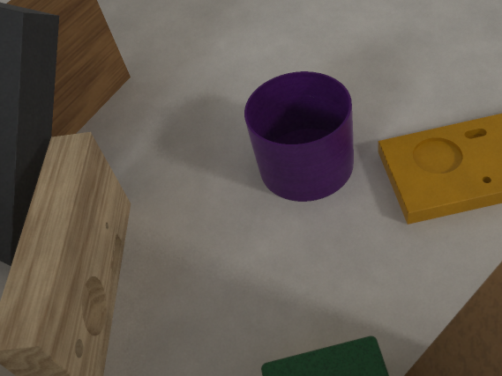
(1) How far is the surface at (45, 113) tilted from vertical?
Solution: Approx. 0°
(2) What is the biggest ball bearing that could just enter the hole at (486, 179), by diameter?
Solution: Approx. 0.5 cm
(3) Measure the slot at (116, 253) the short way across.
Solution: Approx. 1.0 cm
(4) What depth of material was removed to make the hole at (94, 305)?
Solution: Approx. 1.0 cm
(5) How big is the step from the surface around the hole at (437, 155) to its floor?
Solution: Approx. 0.3 cm
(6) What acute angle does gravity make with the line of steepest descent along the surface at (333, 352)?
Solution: Approx. 90°
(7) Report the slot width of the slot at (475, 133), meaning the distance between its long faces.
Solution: Approx. 0.7 cm
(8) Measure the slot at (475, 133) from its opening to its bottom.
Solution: Approx. 0.5 cm
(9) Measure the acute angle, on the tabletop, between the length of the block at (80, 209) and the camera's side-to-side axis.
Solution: Approx. 89°
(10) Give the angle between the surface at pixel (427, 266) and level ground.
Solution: Approx. 0°
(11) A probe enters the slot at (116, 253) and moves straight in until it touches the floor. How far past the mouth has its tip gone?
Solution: Approx. 0.4 cm
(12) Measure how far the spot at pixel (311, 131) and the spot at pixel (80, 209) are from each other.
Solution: Approx. 17.6 cm
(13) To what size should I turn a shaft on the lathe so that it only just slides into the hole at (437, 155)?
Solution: Approx. 3.2 cm
